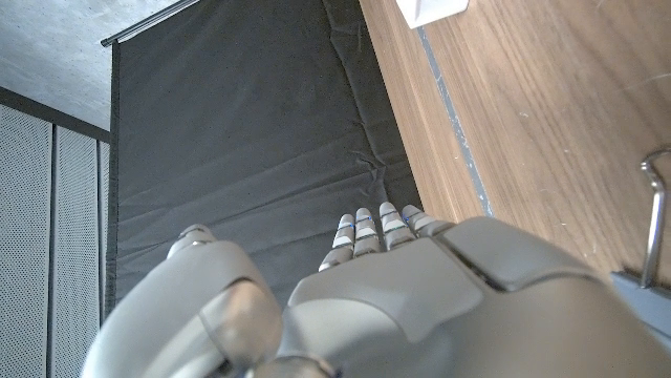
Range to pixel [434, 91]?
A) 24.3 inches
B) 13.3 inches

B

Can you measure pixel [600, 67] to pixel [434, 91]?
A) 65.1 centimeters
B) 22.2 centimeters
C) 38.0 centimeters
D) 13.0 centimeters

B

